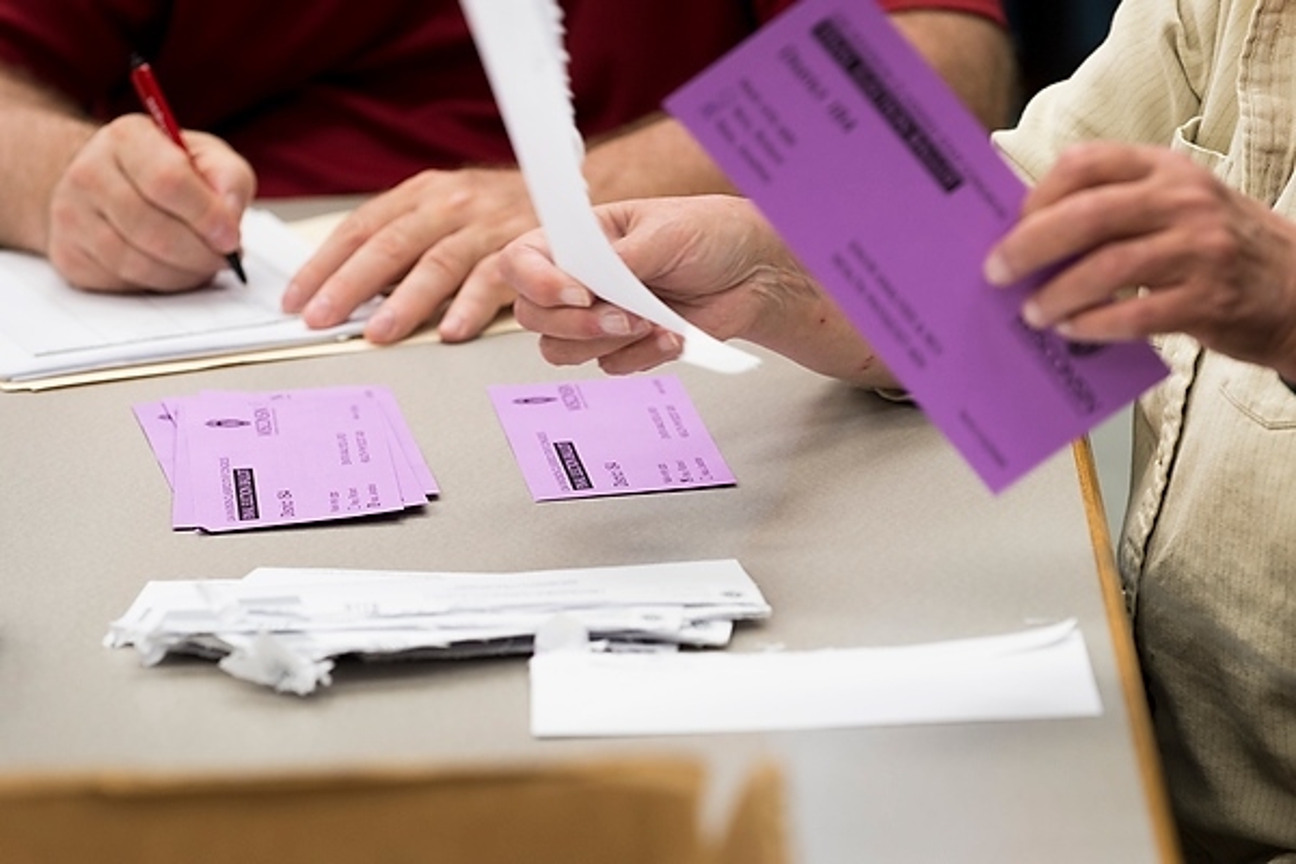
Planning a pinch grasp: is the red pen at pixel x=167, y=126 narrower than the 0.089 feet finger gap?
yes
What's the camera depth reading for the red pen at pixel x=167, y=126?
around 5 feet
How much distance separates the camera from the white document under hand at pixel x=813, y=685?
around 3 feet
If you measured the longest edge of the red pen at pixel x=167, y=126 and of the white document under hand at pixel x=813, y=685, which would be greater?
the white document under hand
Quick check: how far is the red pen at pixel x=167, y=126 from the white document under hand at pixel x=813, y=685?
around 2 feet
